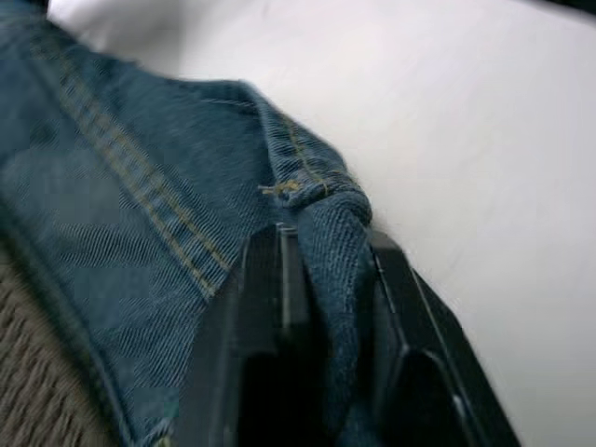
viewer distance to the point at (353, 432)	6.0 centimetres
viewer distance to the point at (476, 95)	12.6 centimetres
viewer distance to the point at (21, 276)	12.3 centimetres
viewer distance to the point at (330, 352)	6.4 centimetres
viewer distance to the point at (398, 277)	6.6 centimetres
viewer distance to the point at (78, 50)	18.6 centimetres
